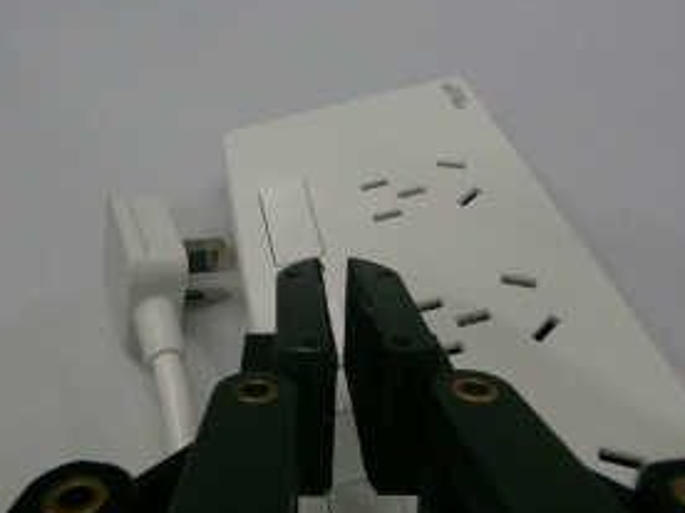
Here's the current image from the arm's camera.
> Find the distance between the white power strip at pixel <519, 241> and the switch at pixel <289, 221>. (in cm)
6.0 cm
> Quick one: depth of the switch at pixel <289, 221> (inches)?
5.9 in
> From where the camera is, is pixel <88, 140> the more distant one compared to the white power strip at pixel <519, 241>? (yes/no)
Yes
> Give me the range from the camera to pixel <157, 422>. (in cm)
14.2 cm
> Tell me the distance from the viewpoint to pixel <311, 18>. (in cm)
26.9 cm
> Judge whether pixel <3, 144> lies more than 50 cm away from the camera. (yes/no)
No
